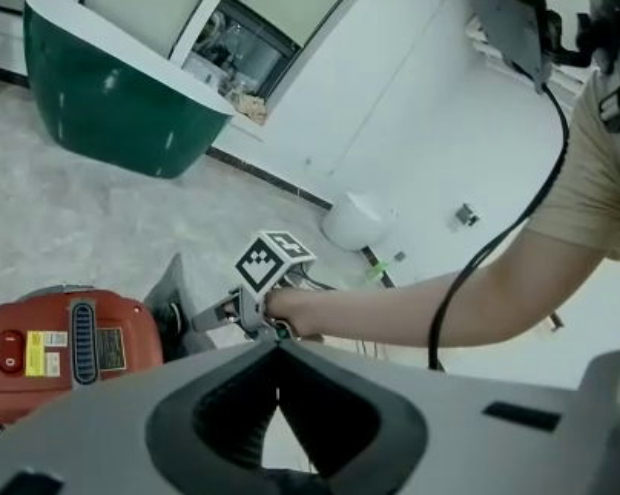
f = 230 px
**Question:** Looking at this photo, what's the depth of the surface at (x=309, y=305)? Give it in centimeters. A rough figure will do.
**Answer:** 28

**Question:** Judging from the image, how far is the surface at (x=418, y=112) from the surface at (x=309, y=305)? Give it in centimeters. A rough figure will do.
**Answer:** 268

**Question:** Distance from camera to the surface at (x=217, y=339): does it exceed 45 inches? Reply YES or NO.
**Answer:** NO

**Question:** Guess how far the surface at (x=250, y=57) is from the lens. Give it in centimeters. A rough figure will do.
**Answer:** 143

